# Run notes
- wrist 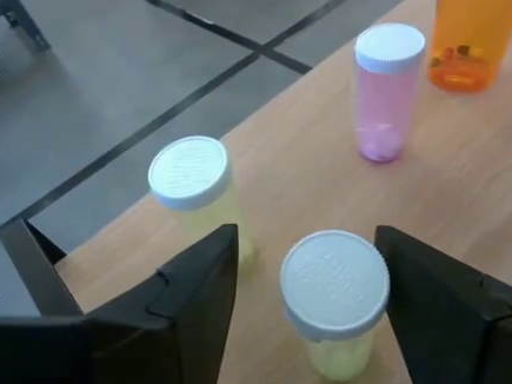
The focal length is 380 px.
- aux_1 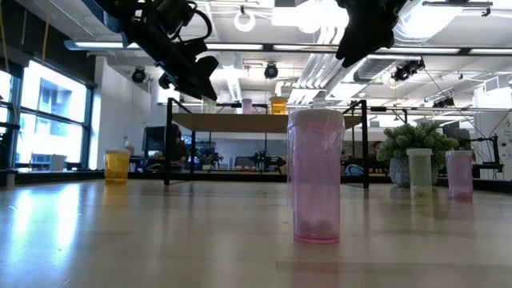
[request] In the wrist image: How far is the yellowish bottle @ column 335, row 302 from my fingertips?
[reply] 30mm.
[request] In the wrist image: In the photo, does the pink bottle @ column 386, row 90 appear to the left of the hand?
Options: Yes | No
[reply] No
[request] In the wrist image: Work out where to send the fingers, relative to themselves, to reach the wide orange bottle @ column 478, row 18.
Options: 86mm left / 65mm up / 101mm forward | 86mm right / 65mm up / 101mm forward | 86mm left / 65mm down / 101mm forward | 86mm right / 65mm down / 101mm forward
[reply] 86mm right / 65mm up / 101mm forward
